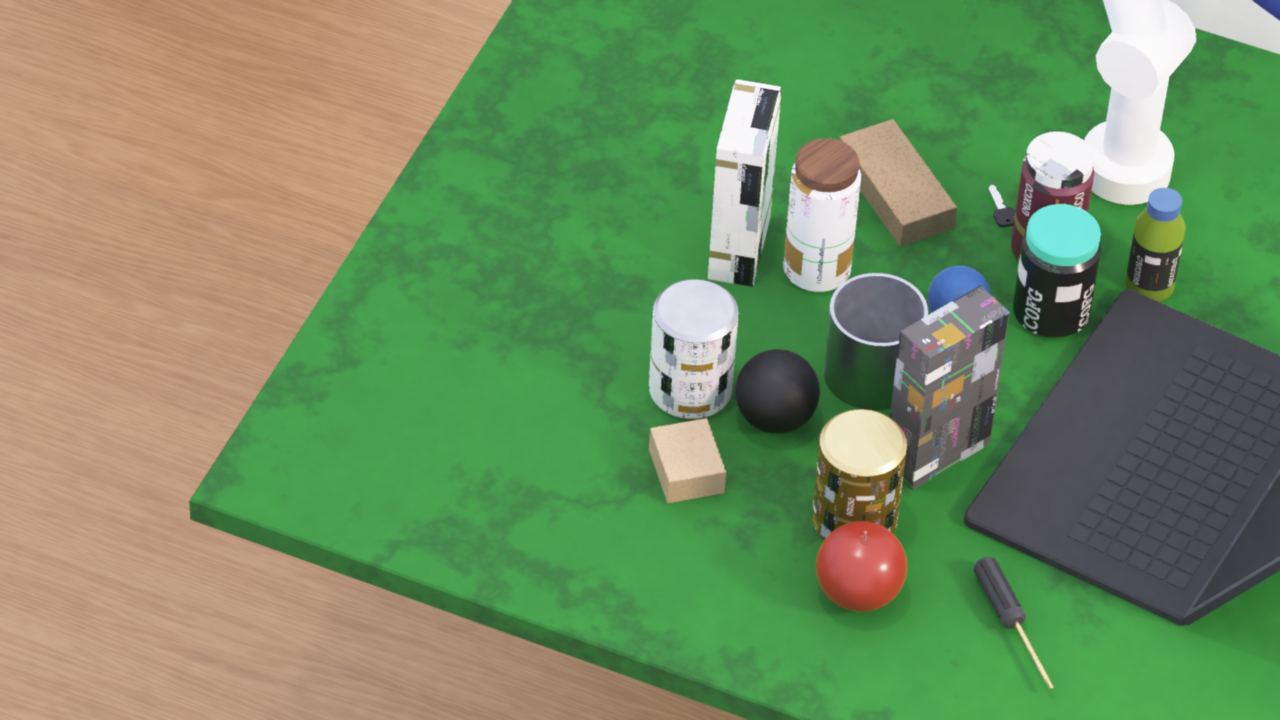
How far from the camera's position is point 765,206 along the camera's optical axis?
399.3 centimetres

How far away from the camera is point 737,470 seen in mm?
3866

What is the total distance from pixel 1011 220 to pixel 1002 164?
2.97 inches

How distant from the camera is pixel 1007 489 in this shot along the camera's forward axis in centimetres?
384.7

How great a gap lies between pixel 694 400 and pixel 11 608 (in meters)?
1.089

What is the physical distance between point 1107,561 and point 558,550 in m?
0.472

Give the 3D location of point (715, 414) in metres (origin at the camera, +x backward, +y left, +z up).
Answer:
(-3.908, -0.067, -0.048)

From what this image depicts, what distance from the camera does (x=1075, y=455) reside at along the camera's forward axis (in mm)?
3875

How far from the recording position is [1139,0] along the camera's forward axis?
3.943m

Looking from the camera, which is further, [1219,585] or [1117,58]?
[1117,58]

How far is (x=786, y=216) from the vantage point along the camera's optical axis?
4.071 m

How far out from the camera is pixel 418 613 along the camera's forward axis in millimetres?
4686

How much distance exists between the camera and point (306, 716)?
4.590 m

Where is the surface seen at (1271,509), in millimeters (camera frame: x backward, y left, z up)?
(-3788, -542, -128)

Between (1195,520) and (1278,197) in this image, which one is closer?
(1195,520)

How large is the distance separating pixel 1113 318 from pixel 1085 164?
14.4cm
